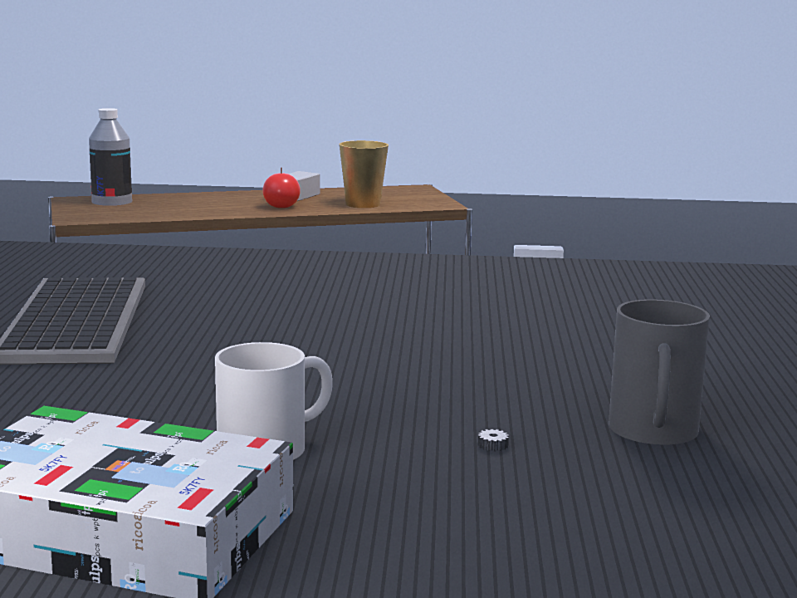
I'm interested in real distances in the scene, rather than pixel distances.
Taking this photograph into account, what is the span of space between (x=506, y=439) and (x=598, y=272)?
65.5 cm

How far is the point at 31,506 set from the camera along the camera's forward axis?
0.860 meters

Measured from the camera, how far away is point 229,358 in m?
1.093

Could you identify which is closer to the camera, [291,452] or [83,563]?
[83,563]

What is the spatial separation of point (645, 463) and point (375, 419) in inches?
10.12

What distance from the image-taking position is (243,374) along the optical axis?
103.6cm

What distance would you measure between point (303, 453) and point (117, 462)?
0.212 metres

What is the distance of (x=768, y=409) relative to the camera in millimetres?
1213

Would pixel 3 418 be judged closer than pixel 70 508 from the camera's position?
No

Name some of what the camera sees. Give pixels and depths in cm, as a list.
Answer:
- mug (267,391): 104.0 cm

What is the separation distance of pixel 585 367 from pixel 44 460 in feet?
2.045

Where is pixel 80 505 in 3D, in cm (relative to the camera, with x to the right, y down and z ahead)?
(-22.0, 14.3, 84.7)

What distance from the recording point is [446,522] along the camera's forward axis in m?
0.962

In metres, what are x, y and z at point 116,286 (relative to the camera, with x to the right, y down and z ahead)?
(-0.353, -0.015, 1.532)

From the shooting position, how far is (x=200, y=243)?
4.496 metres

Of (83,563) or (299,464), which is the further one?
(299,464)

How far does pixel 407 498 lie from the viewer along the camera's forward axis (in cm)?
100.2

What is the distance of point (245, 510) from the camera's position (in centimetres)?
88.2
